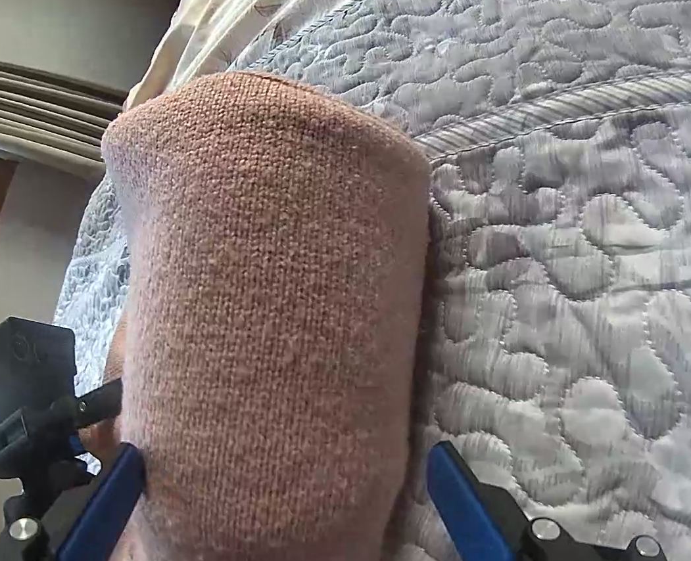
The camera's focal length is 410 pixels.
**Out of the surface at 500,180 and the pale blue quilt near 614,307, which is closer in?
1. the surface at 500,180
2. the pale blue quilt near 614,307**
2.

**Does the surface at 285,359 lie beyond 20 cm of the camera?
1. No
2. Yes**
1.

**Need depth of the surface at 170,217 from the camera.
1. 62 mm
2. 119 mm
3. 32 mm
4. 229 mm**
2.

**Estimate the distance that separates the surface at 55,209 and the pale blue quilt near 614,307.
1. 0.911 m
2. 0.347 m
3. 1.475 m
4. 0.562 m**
3.

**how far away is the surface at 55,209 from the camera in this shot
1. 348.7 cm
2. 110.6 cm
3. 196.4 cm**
2.

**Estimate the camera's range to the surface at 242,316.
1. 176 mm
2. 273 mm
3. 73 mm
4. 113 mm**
4.

